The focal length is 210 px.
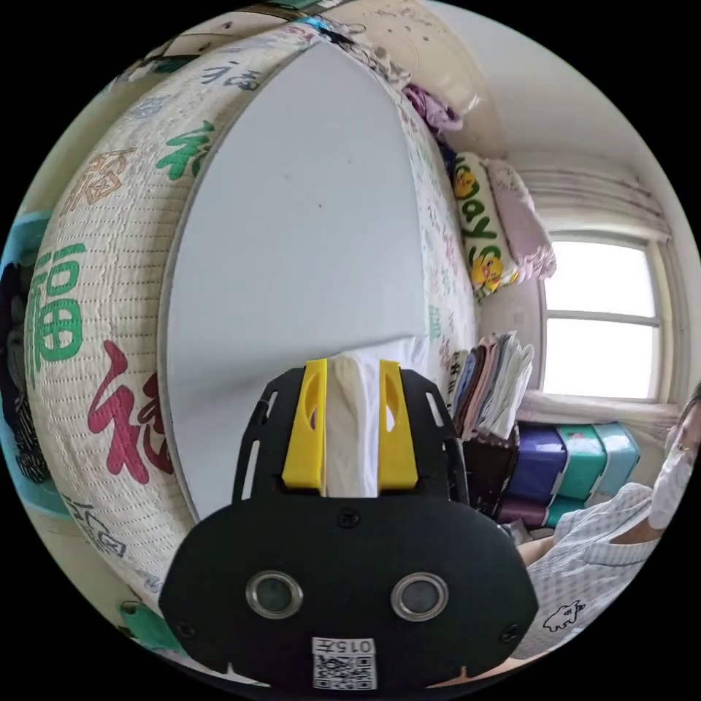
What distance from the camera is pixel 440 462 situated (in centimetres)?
6.5

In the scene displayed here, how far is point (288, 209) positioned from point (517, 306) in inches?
67.16

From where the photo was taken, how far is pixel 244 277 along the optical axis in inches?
5.41

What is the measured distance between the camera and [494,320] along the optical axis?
1343 mm

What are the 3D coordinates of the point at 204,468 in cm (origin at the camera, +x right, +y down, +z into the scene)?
(-10.9, 8.1, 11.3)

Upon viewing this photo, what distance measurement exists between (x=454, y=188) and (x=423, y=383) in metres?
1.44

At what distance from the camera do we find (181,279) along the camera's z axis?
0.335 ft

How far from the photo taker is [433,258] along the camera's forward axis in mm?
500

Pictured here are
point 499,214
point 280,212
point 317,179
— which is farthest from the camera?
point 499,214

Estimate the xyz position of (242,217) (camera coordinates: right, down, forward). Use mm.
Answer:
(-87, -111, 125)

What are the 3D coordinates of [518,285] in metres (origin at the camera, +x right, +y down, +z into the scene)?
(1.275, -0.552, 1.198)

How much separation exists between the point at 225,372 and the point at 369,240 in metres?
0.24

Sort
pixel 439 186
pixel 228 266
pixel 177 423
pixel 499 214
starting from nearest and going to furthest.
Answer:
1. pixel 177 423
2. pixel 228 266
3. pixel 439 186
4. pixel 499 214

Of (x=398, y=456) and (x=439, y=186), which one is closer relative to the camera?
(x=398, y=456)

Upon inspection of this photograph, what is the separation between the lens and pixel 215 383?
12.5 cm

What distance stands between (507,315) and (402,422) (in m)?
1.70

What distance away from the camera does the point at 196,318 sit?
0.372 ft

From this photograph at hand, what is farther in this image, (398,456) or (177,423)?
(177,423)

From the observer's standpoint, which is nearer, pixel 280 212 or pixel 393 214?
pixel 280 212

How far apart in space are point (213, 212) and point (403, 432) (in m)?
0.19

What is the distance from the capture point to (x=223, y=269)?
12.3 centimetres

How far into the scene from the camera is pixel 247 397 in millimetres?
144

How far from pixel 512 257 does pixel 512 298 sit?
0.58 metres
